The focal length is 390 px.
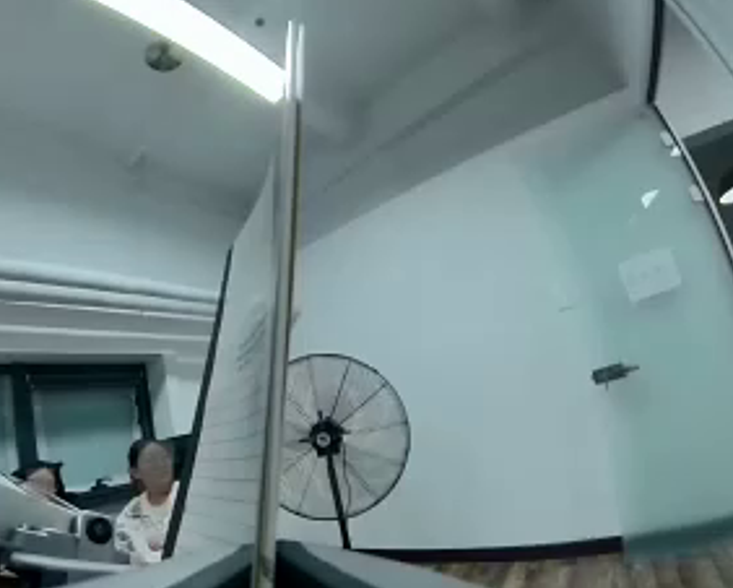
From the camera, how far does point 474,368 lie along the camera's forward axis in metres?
2.29

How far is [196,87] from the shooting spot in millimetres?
2275

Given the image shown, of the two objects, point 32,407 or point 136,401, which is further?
point 136,401

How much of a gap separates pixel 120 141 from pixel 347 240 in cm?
176.9

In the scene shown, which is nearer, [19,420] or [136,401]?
[19,420]

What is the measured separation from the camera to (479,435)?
2.20m

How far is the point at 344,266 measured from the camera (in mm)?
2890

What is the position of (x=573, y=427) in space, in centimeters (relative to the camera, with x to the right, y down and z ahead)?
(110.8, 66.1, 195.3)

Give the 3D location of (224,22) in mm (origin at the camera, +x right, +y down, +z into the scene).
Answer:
(-553, -1209, 1510)

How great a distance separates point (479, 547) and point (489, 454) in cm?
58.0

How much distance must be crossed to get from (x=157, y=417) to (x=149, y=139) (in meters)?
1.97

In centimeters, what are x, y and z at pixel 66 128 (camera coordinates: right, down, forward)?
(-189.0, -117.6, 206.9)

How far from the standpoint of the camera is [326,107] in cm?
272.1

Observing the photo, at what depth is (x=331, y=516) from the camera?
5.301 feet

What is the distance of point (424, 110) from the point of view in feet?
8.95

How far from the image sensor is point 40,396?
1.76m

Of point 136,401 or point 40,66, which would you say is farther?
point 136,401

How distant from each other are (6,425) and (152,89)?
224.4cm

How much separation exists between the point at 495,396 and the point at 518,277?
26.72 inches

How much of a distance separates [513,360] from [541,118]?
1.44 m

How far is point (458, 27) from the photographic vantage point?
8.304 ft
